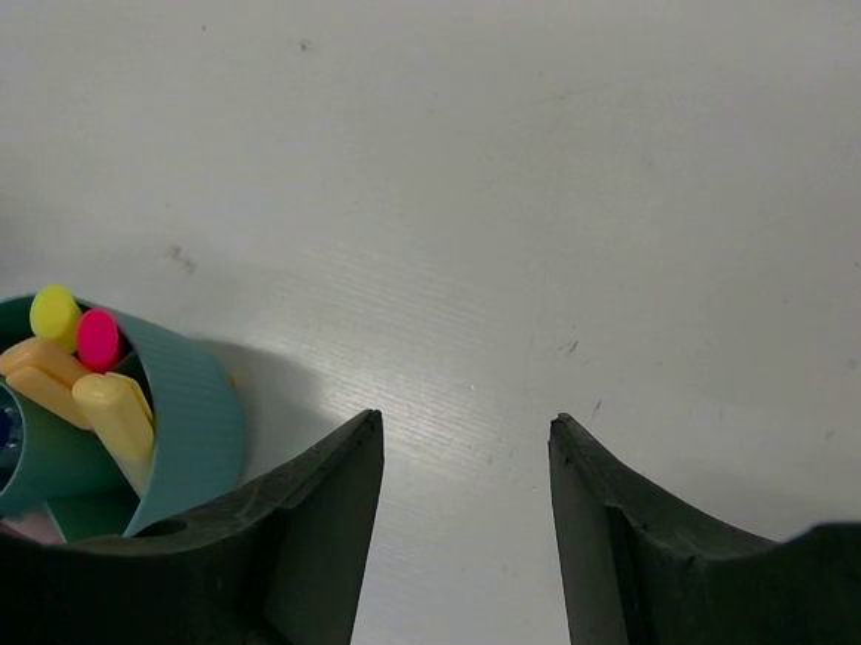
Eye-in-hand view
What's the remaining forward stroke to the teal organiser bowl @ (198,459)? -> around 63 millimeters
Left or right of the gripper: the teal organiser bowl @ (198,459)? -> left
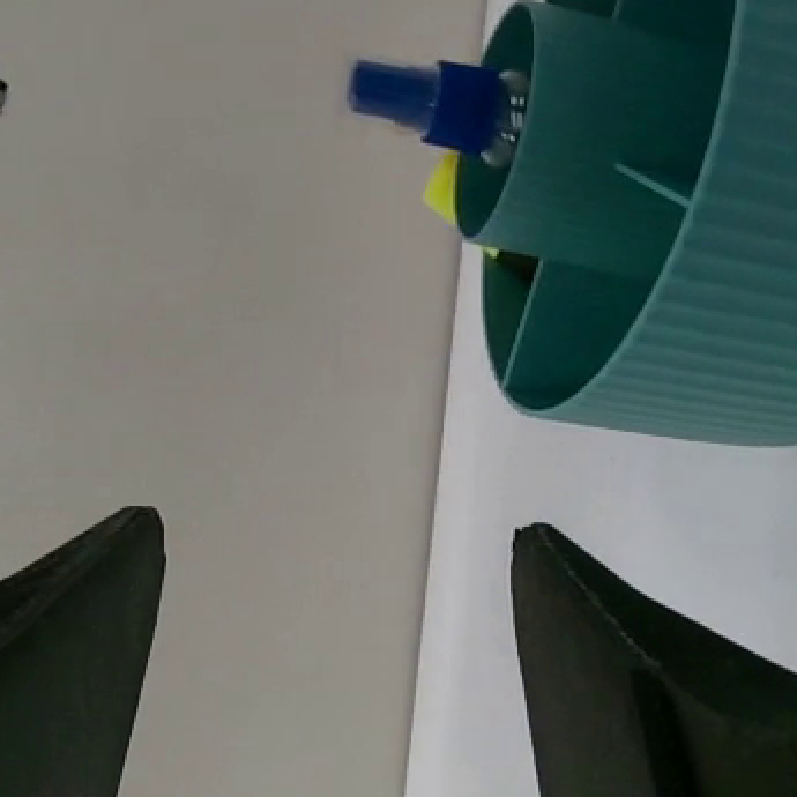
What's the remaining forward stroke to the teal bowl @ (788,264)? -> around 68 millimeters
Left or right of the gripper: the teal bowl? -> right
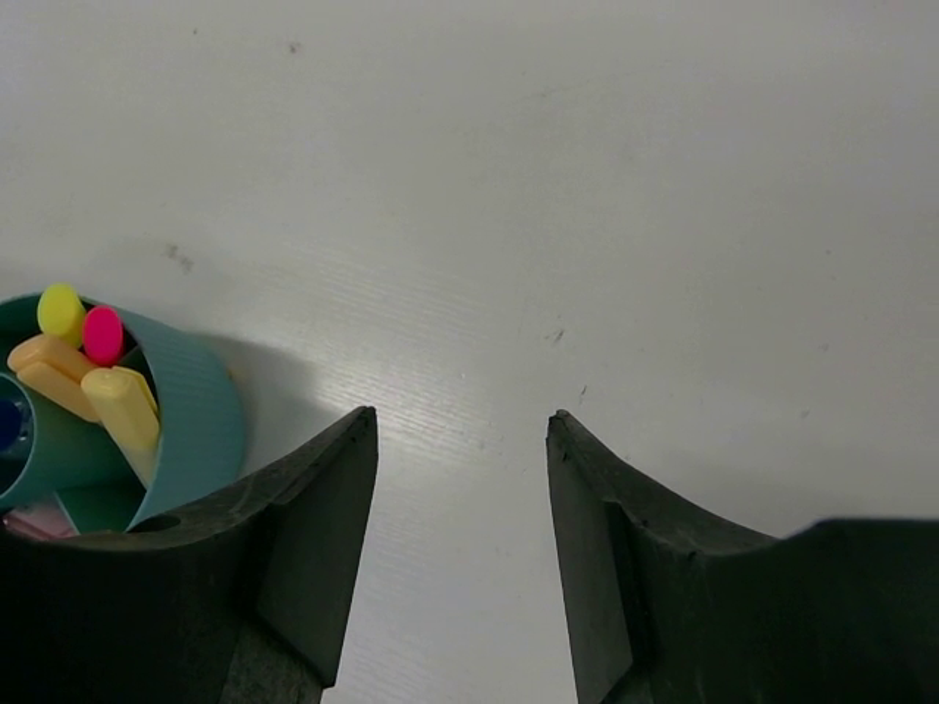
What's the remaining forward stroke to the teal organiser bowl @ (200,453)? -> around 68 millimeters
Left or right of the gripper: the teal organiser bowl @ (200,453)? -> left
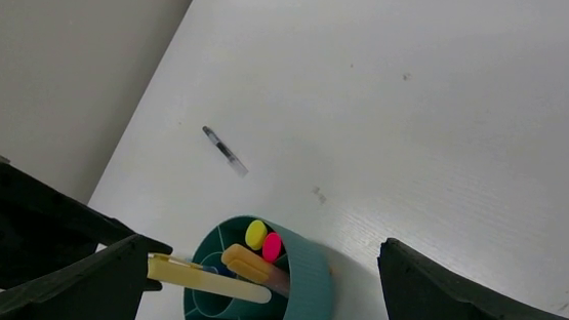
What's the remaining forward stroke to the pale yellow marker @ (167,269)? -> around 57 millimeters
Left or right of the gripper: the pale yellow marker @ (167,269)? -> left
